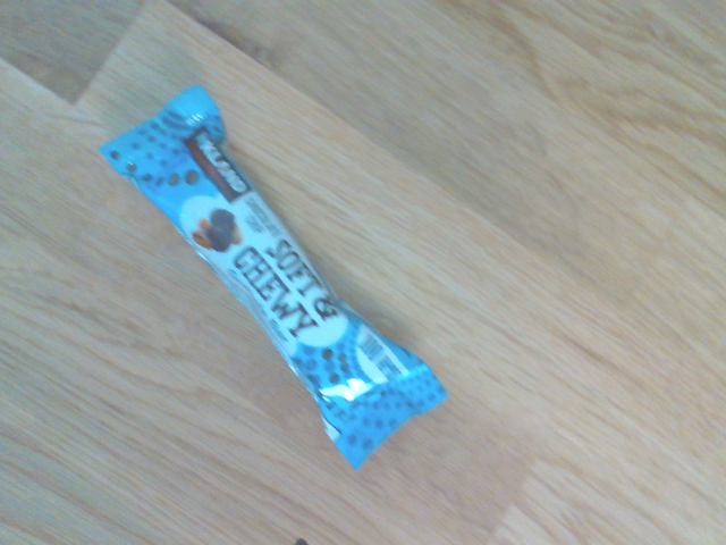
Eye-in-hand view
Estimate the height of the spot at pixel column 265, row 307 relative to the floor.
Its height is 2.0 cm.
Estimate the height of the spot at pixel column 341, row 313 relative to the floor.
It's 1.8 cm up.
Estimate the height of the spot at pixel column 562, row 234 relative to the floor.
It's 0.0 cm up.
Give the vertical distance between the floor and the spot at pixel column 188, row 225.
It's 1.7 cm up.
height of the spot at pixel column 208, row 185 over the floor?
Its height is 1.9 cm.
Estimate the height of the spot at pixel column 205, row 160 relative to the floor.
Its height is 1.7 cm.
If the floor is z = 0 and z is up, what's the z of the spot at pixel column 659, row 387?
It's 0.0 cm up.
